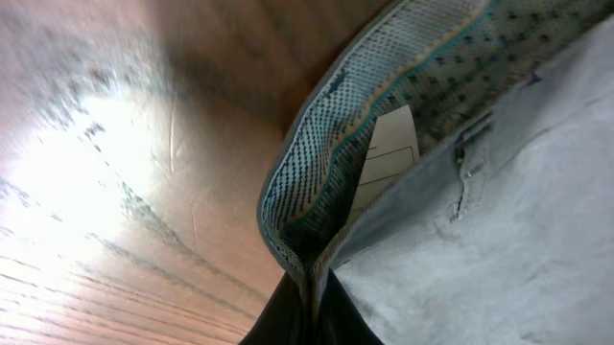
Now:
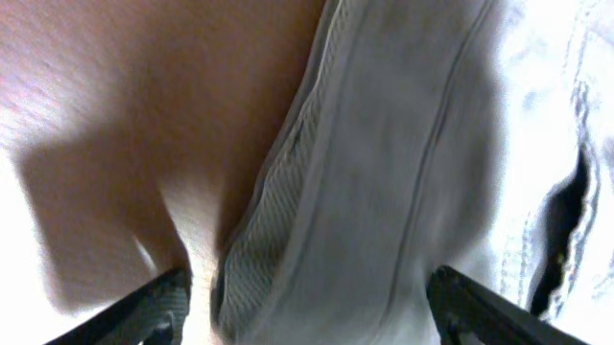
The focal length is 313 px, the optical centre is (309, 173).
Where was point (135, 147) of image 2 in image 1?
moved
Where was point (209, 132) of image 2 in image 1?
moved
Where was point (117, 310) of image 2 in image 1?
on the gripper
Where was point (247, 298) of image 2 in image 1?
moved
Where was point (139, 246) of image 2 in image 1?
moved
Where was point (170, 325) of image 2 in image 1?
on the gripper
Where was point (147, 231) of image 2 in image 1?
moved
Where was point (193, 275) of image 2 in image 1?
moved
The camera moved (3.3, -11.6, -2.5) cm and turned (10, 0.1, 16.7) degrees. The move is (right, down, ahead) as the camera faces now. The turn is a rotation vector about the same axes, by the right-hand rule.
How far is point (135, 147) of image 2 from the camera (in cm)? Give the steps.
In image 1: it moved, so can't triangulate
Depth ~ 8.1 cm
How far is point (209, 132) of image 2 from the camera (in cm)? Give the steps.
In image 1: it moved, so can't triangulate
Depth ~ 8.7 cm
